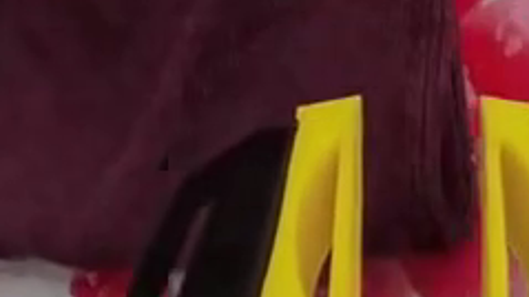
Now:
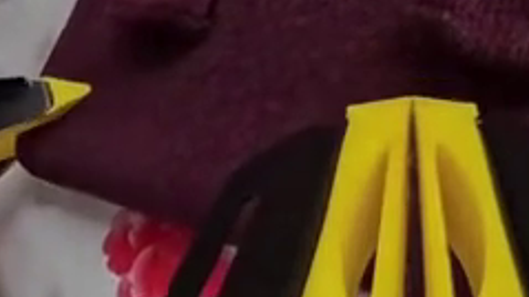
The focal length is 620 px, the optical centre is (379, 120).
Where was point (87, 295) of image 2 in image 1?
out of view
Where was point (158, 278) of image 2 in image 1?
out of view
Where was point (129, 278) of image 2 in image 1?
out of view
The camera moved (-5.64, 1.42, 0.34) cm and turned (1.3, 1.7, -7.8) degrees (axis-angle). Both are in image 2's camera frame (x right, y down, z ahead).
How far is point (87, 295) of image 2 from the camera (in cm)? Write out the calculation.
In image 1: out of view, so can't triangulate
Depth by eye ≈ 37.3 cm
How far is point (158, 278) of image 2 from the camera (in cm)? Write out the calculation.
In image 1: out of view, so can't triangulate
Depth by eye ≈ 34.3 cm
